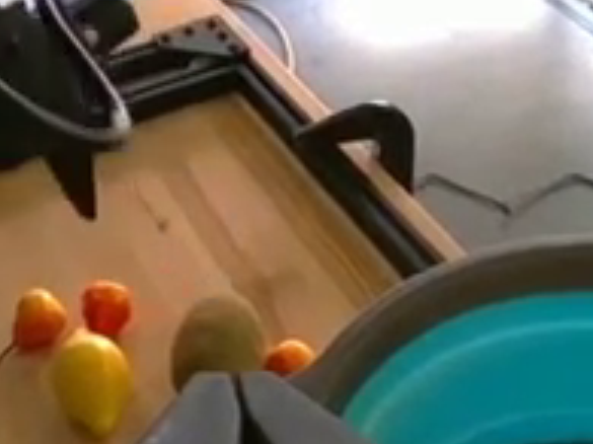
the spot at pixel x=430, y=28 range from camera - 246.7cm
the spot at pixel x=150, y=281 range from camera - 62.0cm
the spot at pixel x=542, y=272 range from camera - 32.7cm
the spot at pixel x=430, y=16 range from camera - 250.3cm
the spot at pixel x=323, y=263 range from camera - 63.2cm
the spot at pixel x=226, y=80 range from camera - 76.5cm
